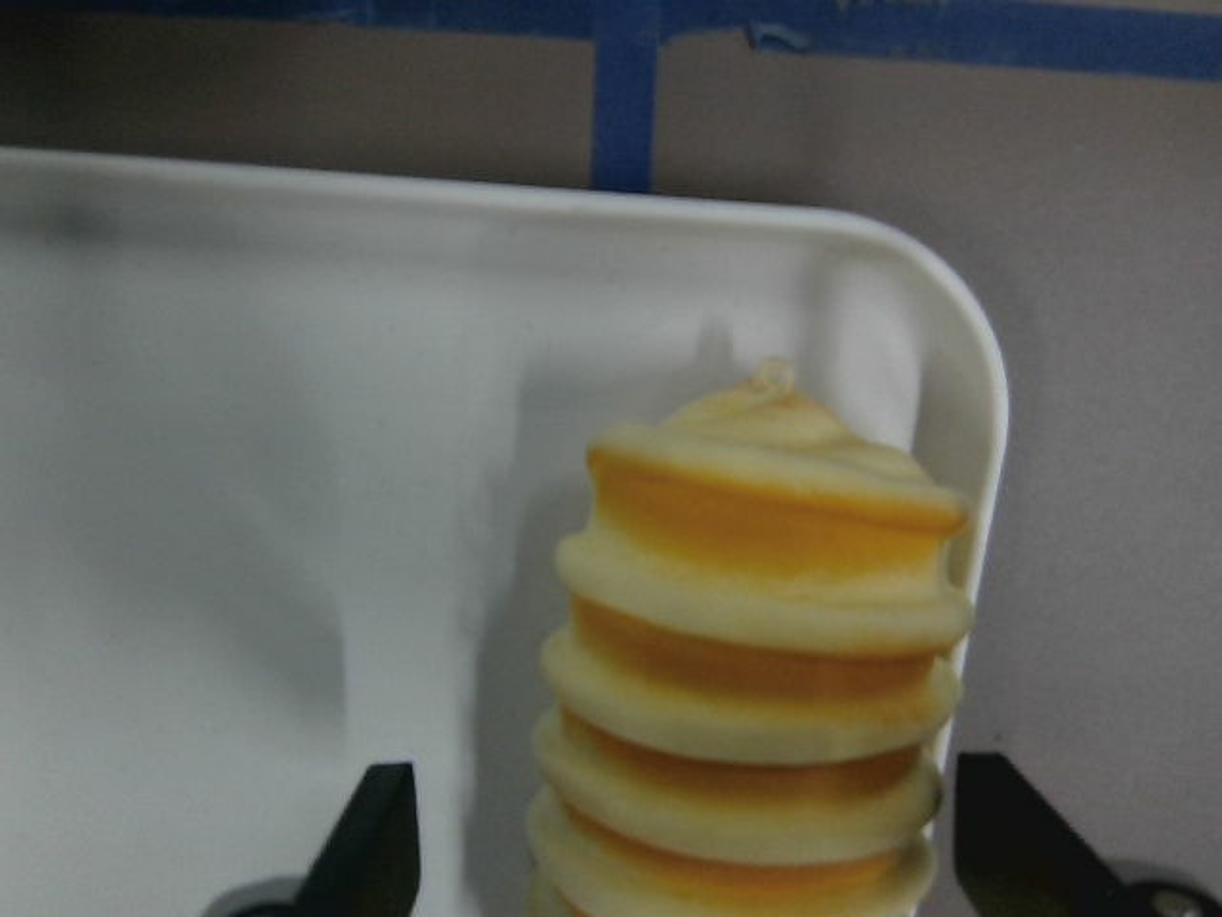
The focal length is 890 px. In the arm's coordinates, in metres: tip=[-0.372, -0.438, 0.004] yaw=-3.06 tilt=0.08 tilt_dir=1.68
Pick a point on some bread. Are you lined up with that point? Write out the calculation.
Bread: pixel (764, 648)
Where the gripper would land: (680, 778)
Offset right in the picture ≈ 0.008 m
Offset up in the picture ≈ 0.039 m
Picture right, in the arm's axes = (cos(yaw), sin(yaw)) = (cos(-3.06), sin(-3.06)) = (-0.997, -0.082)
Picture up, in the arm's axes = (-sin(yaw), cos(yaw)) = (0.082, -0.997)
Move = offset right × picture right + offset up × picture up = 0.008 × (-0.997, -0.082) + 0.039 × (0.082, -0.997) = (-0.005, -0.040) m
New position = tip + move = (-0.372, -0.438) + (-0.005, -0.040) = (-0.377, -0.478) m
Distance to move = √((-0.005)² + (-0.040)²) = 0.040 m
Lined up (within 0.02 m)? 0.040 ≥ 0.02, so no
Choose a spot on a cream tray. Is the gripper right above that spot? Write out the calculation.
Cream tray: pixel (289, 478)
Where the gripper would land: (680, 778)
Offset right in the picture ≈ -0.068 m
Offset up in the picture ≈ 0.055 m
Picture right, in the arm's axes = (cos(yaw), sin(yaw)) = (cos(-3.06), sin(-3.06)) = (-0.997, -0.082)
Picture up, in the arm's axes = (-sin(yaw), cos(yaw)) = (0.082, -0.997)
Move = offset right × picture right + offset up × picture up = -0.068 × (-0.997, -0.082) + 0.055 × (0.082, -0.997) = (0.072, -0.049) m
New position = tip + move = (-0.372, -0.438) + (0.072, -0.049) = (-0.300, -0.487) m
Distance to move = √(0.072² + (-0.049)²) = 0.087 m
Lined up (within 0.02 m)? 0.087 ≥ 0.02, so no
